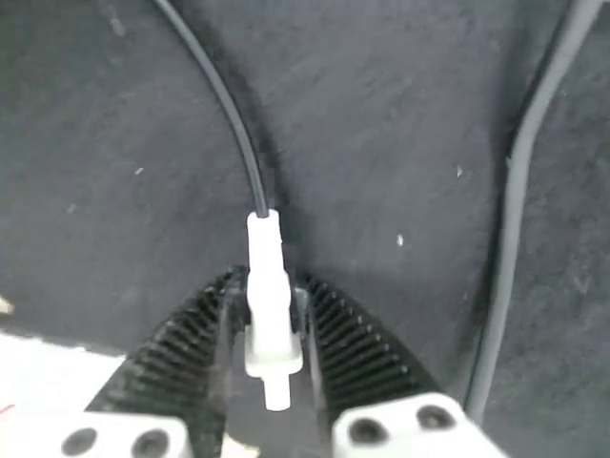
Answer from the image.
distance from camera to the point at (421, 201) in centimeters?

10.8

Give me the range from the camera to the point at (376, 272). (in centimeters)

12.1

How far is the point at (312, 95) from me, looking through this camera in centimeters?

9.8

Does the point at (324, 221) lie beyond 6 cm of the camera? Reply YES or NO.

YES.

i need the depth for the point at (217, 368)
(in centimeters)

9.3

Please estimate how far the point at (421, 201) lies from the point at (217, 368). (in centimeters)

6.2

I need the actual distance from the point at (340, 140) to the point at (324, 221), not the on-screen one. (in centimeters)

2.3

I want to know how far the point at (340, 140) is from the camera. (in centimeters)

10.2

